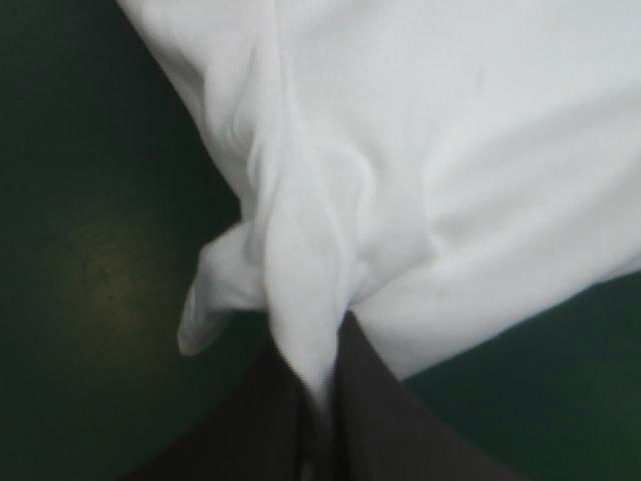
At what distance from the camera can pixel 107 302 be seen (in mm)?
215

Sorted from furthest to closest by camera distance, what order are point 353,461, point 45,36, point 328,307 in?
point 45,36 → point 328,307 → point 353,461

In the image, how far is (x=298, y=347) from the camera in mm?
96

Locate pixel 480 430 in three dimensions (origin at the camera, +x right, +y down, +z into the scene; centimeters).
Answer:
(7.4, 9.8, 22.8)

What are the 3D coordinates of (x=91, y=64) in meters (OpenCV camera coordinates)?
(-0.091, -0.062, 0.203)

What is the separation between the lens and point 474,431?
0.227 meters

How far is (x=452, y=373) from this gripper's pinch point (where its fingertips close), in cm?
12.6

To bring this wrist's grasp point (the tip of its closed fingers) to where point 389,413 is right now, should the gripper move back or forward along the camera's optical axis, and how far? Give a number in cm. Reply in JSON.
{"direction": "back", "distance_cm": 4.5}

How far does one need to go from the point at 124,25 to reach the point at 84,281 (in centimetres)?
10.8

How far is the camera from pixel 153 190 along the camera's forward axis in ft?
0.688

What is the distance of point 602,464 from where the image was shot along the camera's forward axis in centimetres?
23.3

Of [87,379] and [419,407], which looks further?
[87,379]

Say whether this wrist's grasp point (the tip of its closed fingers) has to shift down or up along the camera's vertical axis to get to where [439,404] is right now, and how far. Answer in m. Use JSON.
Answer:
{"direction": "down", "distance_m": 0.053}

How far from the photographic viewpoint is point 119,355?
0.218 metres

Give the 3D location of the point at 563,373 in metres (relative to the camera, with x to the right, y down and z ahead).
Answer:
(0.112, 0.072, 0.227)

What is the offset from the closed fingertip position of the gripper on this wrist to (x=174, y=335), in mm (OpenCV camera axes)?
(-63, 20, 97)

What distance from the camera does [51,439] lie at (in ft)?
0.726

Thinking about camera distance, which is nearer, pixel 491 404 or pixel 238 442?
pixel 238 442

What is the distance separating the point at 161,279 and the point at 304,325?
125 mm

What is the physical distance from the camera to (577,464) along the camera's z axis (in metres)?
0.232

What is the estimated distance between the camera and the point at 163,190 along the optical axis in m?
0.210

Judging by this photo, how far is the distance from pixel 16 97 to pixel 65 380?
0.122 m

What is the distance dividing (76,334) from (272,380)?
165 mm

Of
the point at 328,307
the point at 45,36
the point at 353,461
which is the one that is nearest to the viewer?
the point at 353,461
